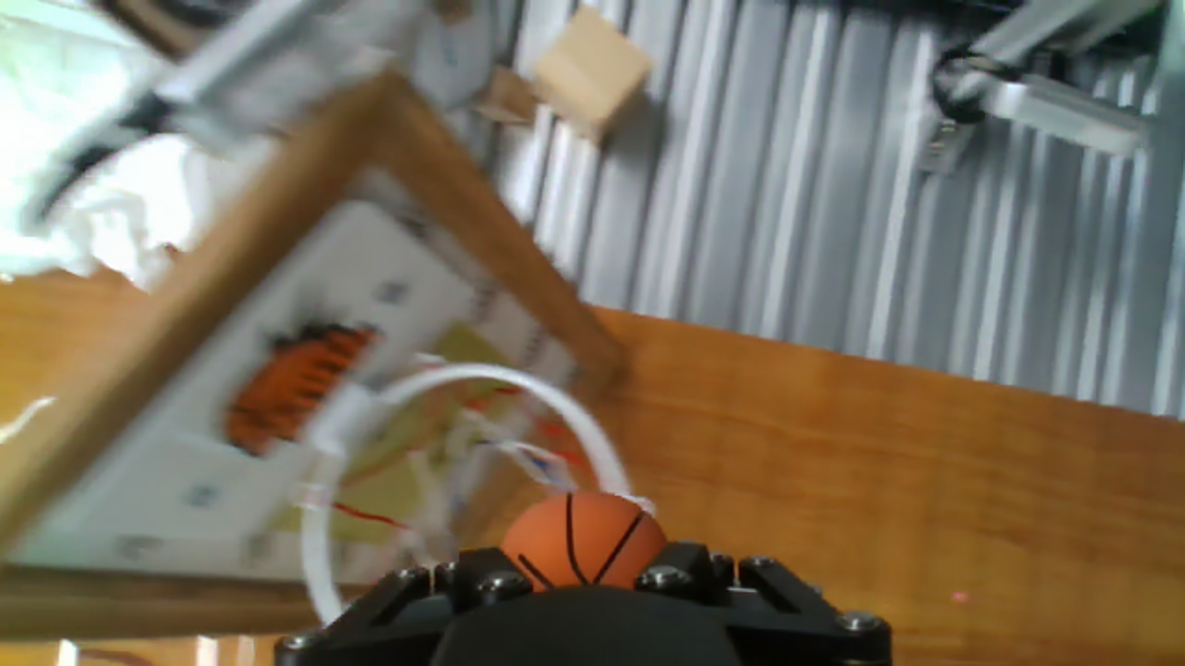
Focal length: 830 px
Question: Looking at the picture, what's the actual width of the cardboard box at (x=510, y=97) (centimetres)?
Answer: around 3.6 centimeters

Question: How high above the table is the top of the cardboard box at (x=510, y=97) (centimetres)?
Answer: around 3.2 centimeters

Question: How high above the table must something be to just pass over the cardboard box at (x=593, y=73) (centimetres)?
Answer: around 6.3 centimeters

